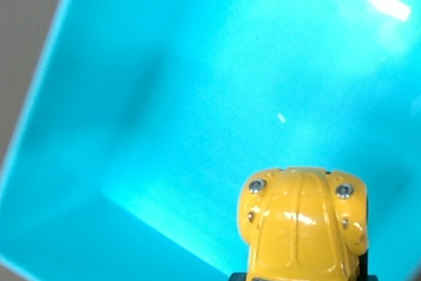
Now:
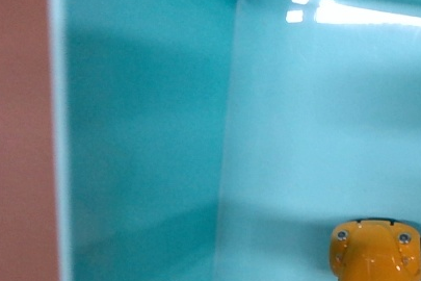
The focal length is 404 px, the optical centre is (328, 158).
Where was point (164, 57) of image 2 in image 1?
out of view
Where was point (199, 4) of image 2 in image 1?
out of view
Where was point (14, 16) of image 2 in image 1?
out of view
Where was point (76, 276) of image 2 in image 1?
out of view
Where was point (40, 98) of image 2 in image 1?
out of view
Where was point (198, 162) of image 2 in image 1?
out of view
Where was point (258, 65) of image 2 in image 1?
out of view
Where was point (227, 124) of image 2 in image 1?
out of view
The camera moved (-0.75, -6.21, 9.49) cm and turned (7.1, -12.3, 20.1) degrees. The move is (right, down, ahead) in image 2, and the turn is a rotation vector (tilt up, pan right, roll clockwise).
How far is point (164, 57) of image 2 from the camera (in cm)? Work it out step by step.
Same point in image 1: out of view, so can't triangulate
Estimated depth ≈ 17.0 cm
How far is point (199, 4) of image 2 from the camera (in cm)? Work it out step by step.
Same point in image 1: out of view, so can't triangulate
Estimated depth ≈ 18.3 cm
